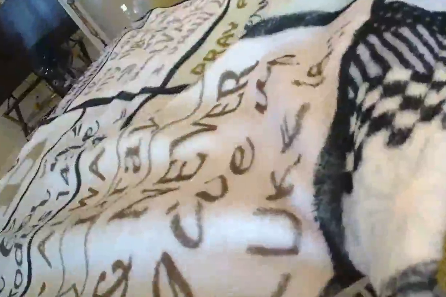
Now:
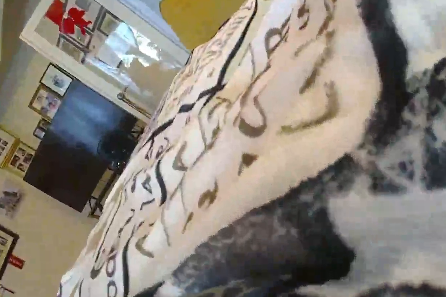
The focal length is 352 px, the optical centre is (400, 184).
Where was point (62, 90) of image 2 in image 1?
out of view
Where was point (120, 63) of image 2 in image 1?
out of view
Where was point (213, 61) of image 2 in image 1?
[166, 52]
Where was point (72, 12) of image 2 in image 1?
out of view
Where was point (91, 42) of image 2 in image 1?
out of view
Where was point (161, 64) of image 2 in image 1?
out of view
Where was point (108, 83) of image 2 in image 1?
out of view
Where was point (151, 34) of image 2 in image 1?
out of view
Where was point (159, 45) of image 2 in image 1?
out of view
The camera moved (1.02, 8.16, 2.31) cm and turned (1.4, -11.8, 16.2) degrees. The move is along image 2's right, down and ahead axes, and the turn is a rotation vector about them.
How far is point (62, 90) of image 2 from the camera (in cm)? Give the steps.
Match in image 1: out of view, so can't triangulate
Depth by eye ≈ 343.7 cm
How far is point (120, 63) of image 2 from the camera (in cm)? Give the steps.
Match in image 1: out of view, so can't triangulate
Depth by eye ≈ 303.4 cm
